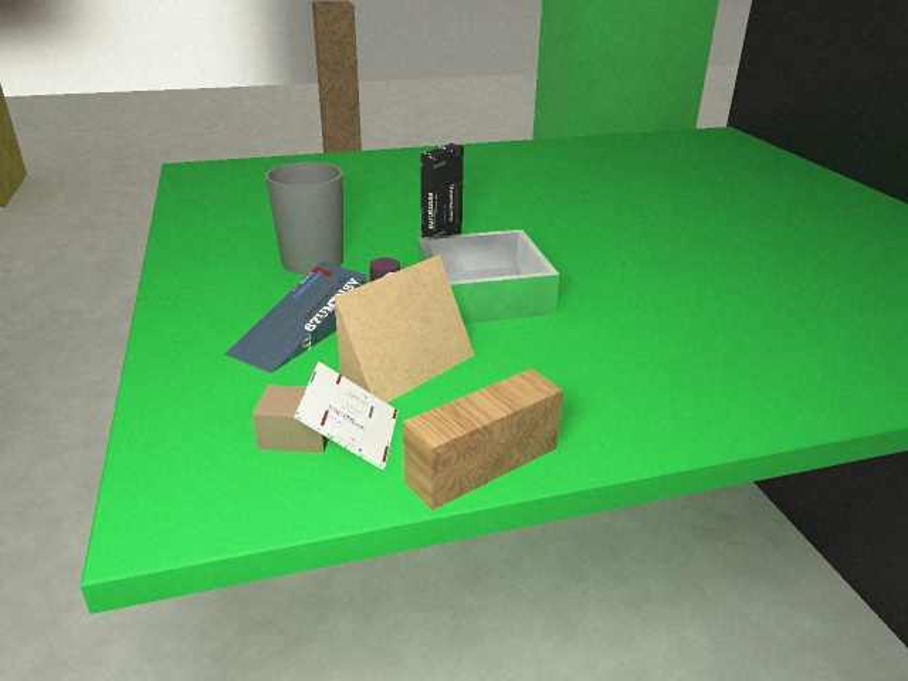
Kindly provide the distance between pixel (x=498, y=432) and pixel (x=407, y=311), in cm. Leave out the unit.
17.3
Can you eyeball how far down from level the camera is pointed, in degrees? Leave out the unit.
31
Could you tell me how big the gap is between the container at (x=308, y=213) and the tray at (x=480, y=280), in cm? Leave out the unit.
9.3
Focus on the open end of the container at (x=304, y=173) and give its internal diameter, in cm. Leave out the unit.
7.9
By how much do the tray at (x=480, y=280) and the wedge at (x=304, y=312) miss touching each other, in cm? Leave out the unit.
6.7
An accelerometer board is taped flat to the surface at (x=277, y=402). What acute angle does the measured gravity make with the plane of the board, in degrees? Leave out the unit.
90
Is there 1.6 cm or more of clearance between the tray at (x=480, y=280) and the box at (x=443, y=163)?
Yes.
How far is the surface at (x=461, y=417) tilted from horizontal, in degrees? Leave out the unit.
0
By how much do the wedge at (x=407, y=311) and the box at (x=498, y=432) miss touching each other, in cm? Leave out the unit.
9.2
